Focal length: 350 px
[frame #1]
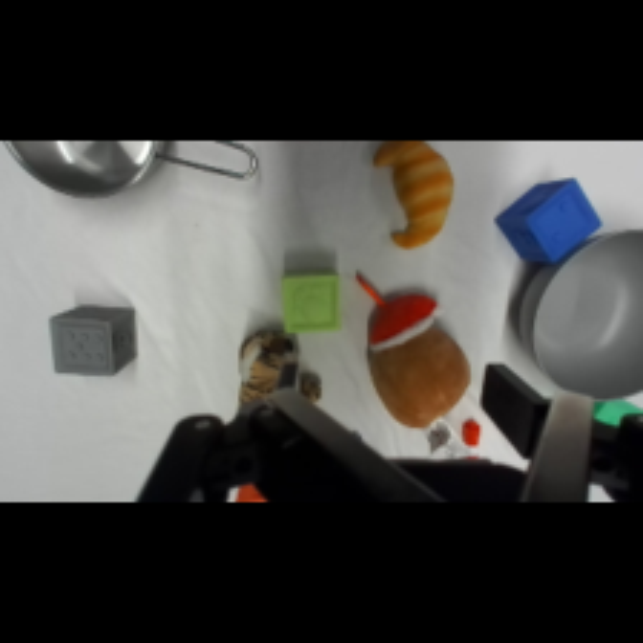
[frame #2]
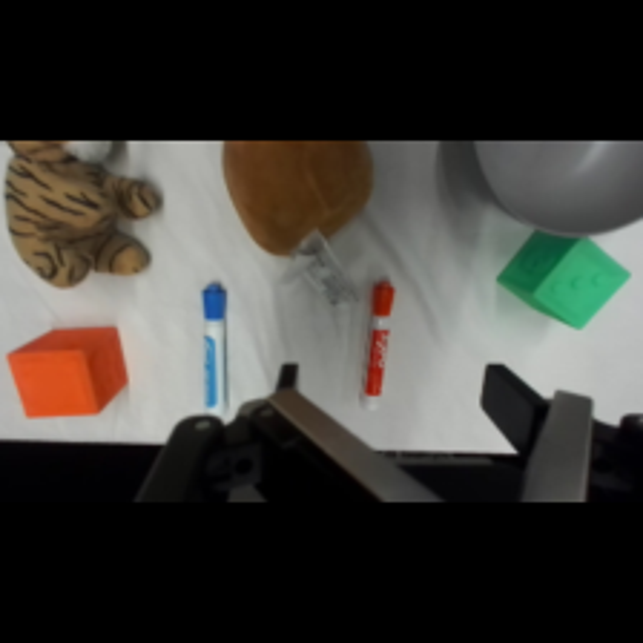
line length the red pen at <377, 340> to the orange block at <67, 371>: 25 cm
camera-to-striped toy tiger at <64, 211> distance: 23 cm
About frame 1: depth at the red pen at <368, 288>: 38 cm
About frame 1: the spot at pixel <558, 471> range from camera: 8 cm
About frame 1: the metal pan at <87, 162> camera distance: 33 cm
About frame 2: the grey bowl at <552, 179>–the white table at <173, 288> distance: 32 cm
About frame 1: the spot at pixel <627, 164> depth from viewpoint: 36 cm
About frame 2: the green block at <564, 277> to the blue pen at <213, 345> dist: 29 cm
